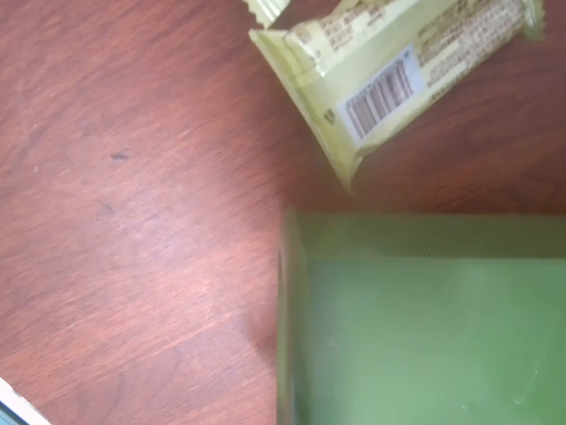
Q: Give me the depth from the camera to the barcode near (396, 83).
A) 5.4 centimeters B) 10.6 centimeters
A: B
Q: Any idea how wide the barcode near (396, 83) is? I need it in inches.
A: 0.5 inches
